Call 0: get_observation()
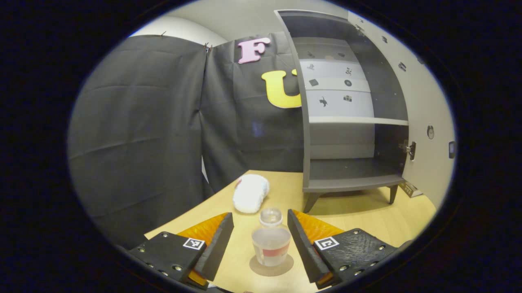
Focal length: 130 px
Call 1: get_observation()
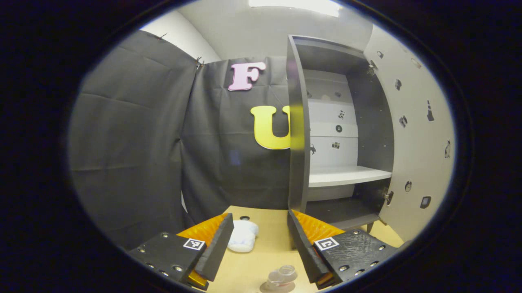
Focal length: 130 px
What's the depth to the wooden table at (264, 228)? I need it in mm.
549 mm.
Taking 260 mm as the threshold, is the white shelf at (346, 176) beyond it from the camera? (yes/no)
Yes.
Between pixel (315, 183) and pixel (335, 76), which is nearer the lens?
Pixel (315, 183).
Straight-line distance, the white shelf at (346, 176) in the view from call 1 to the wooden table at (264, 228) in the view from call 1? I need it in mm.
482 mm.
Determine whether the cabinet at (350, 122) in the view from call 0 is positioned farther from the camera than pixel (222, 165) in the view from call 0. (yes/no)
No.
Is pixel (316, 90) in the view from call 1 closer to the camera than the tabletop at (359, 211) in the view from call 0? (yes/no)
No.
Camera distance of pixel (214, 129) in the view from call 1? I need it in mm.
883 mm.
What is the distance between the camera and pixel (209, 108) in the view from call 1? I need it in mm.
887 mm.
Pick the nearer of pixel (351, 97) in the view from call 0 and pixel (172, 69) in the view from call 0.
Pixel (351, 97) in the view from call 0.
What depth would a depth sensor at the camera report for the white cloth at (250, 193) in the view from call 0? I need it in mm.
437 mm.
